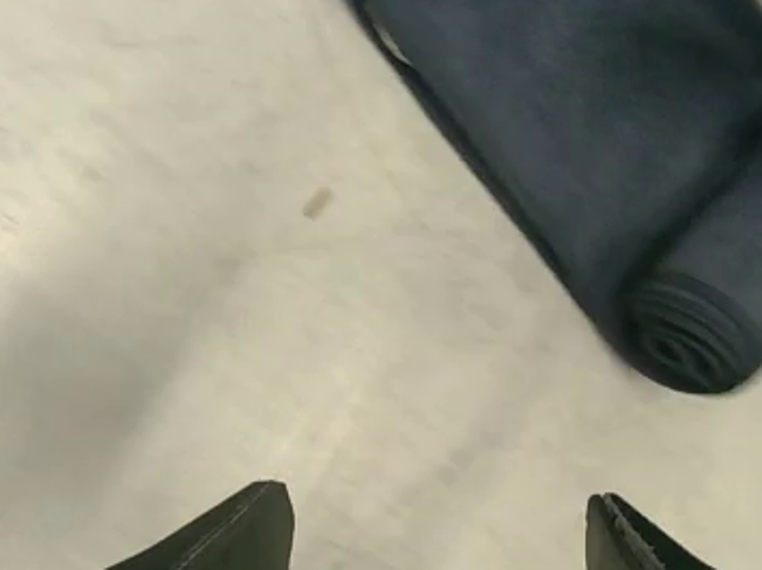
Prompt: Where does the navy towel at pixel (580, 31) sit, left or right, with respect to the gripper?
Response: Right

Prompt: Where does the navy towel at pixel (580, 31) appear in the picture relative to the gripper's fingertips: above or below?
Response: Above

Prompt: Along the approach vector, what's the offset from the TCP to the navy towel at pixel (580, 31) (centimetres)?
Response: About 23.1 centimeters

